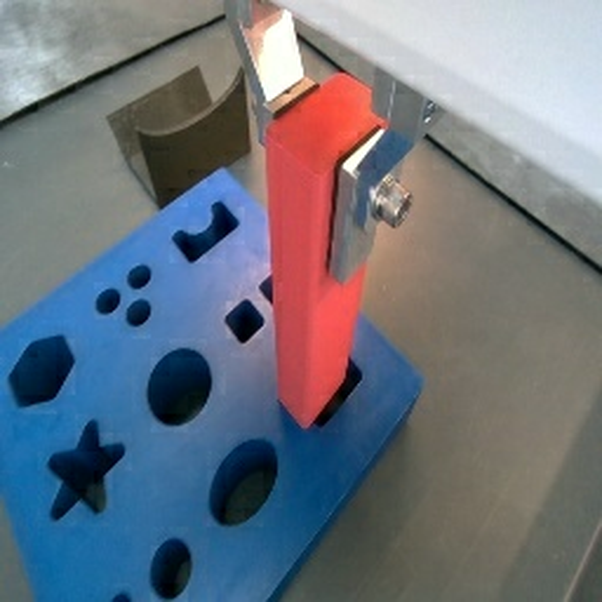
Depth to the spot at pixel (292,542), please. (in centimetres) 20.2 centimetres.
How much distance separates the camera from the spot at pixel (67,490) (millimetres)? 219 millimetres.
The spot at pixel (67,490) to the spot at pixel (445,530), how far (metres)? 0.245 metres.
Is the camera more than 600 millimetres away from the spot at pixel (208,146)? No.
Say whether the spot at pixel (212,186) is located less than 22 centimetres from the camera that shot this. No.
